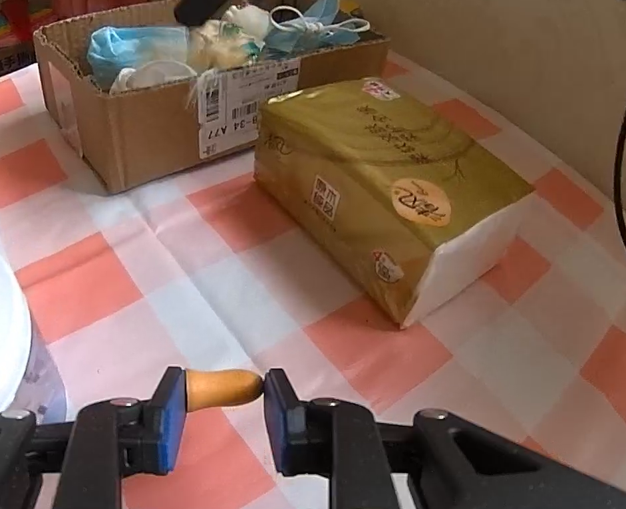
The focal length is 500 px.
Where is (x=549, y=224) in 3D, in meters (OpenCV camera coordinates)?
(0.172, -0.022, 0.329)

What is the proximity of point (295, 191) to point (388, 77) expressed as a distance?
234 millimetres

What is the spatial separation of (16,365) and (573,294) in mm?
302

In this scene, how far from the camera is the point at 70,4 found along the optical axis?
0.759 meters

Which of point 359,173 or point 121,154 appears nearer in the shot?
point 359,173

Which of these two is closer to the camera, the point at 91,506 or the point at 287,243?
the point at 91,506

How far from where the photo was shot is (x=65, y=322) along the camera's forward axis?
219 mm

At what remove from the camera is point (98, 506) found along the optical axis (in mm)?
60

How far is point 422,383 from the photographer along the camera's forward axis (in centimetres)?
22.9

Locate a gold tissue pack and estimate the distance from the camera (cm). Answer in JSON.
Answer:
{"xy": [379, 188], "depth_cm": 22.5}

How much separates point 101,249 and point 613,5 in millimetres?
418

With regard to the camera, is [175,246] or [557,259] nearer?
[175,246]

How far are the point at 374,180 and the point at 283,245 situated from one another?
0.072 meters

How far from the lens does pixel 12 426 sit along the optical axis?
3.20 inches

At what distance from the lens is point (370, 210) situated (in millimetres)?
229

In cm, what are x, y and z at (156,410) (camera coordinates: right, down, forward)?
(-3.5, 3.6, 10.7)

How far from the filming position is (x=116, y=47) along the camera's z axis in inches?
11.92

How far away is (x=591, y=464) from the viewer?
0.207 m
